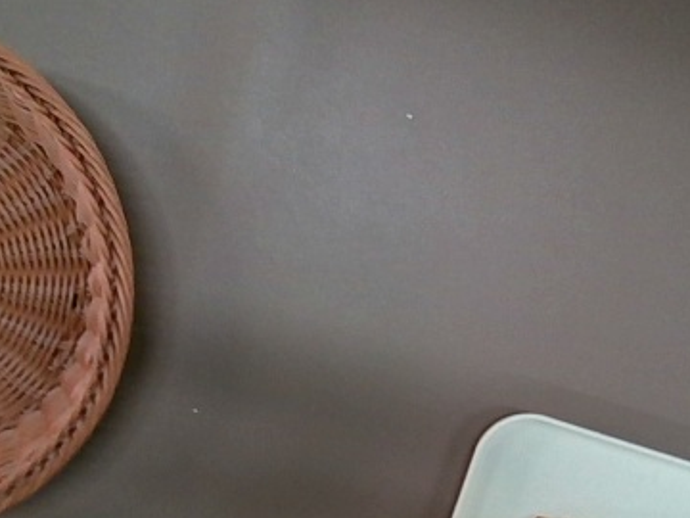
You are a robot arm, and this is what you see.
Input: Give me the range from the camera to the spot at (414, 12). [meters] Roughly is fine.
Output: 0.46 meters or so.
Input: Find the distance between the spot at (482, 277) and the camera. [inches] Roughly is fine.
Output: The camera is 18 inches from the spot at (482, 277).
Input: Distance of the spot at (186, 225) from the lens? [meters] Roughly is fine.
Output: I'd estimate 0.46 meters.
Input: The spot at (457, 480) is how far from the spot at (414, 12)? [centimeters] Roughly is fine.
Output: My estimate is 29 centimeters.
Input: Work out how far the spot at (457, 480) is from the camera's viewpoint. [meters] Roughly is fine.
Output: Around 0.46 meters.
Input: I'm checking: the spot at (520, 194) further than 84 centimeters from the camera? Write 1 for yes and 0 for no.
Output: 0
